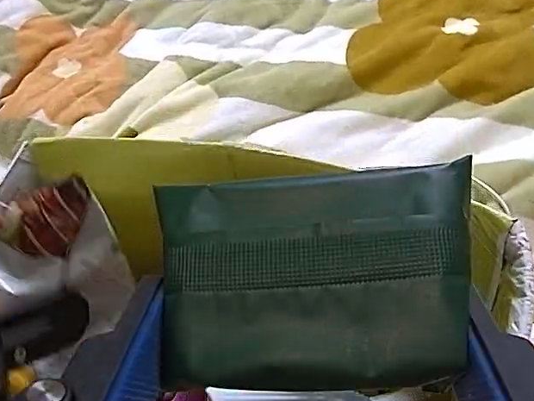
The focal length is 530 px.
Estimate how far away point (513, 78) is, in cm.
57.5
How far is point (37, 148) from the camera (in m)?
0.253
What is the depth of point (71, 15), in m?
0.813
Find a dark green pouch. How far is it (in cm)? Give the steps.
Location: (298, 284)
Edge pixels: (164, 285), (470, 271)
Span in the image = sqrt((470 - 164)^2 + (285 - 271)^2) = 306 px
True span: about 6.4 cm
Depth = focal length * true span / span in the image = 530 * 6.4 / 306 = 11.1 cm
